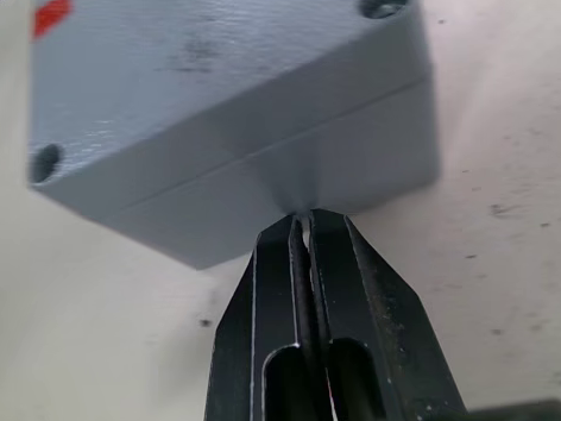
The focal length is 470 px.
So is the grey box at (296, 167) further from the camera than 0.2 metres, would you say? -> no
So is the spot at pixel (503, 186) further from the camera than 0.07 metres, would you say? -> yes
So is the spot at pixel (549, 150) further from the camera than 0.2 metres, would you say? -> no
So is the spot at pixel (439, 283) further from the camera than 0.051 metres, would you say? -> yes
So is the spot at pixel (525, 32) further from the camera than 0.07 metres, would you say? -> yes
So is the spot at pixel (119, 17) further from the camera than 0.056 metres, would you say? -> yes
